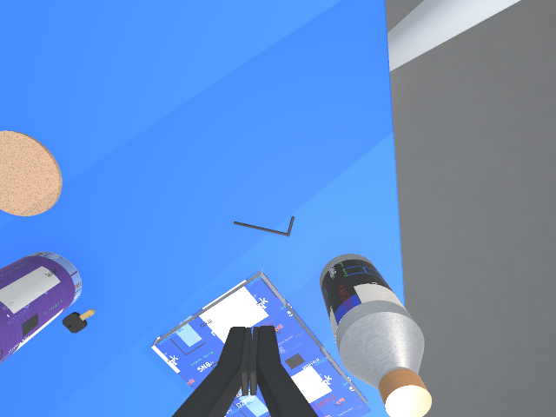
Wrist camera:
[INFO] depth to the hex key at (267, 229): 313 millimeters
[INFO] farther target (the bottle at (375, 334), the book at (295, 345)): the book
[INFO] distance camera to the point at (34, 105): 281 millimeters
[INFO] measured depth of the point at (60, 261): 312 millimeters
